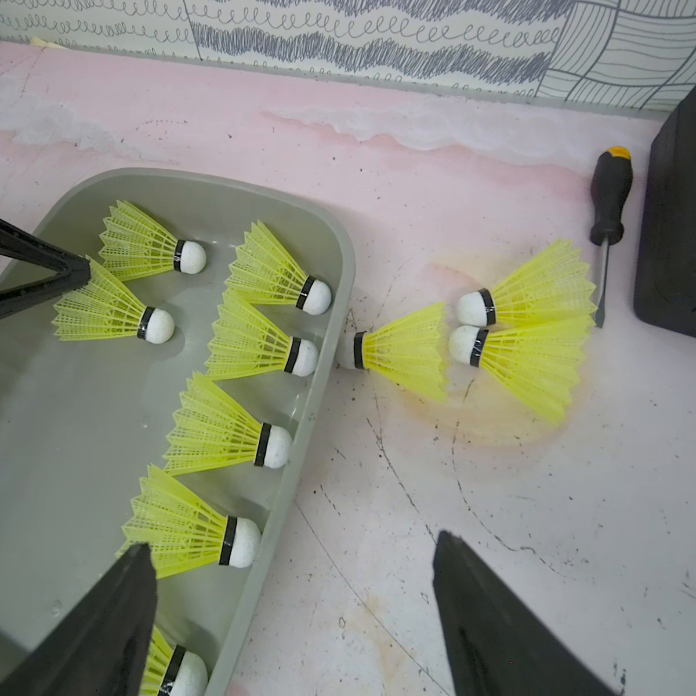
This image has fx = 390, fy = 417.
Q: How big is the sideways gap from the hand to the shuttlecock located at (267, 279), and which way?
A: left by 19 millimetres
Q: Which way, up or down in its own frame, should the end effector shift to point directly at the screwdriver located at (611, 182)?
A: up
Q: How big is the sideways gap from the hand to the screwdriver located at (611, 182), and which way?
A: right by 255 millimetres
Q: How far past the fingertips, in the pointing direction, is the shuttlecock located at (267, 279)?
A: 215 millimetres
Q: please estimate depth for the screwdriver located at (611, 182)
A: 313 millimetres
